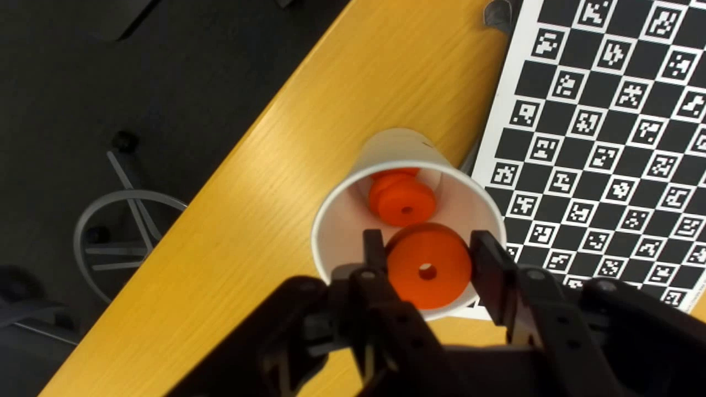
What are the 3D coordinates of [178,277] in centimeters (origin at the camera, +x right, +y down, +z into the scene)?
(-14.9, 6.4, 34.2)

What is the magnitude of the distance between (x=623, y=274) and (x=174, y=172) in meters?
1.379

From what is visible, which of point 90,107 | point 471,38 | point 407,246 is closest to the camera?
point 407,246

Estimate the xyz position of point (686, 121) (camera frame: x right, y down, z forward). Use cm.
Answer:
(20.4, -4.9, 25.0)

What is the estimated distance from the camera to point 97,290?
141.5 cm

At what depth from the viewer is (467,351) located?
9.6cm

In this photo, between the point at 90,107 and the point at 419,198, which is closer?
the point at 419,198

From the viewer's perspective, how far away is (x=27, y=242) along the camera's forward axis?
1.556 metres

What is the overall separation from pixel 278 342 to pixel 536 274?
0.082 metres

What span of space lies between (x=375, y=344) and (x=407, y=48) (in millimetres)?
205

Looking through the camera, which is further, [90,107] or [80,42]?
[90,107]

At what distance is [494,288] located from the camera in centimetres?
13.9

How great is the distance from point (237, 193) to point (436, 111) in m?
0.156

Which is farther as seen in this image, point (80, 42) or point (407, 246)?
point (80, 42)

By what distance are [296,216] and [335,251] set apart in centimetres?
10.6

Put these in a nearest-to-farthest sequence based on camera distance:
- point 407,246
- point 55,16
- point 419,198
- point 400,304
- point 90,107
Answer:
point 400,304 < point 407,246 < point 419,198 < point 55,16 < point 90,107

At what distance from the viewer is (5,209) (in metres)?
1.500

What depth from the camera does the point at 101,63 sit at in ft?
4.120

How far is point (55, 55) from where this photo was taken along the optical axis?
4.109ft

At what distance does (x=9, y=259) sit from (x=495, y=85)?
1999mm

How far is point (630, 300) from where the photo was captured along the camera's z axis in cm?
11.1

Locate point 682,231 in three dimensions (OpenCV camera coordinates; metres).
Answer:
(0.229, 0.022, 0.284)

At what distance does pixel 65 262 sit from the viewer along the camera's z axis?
5.203ft
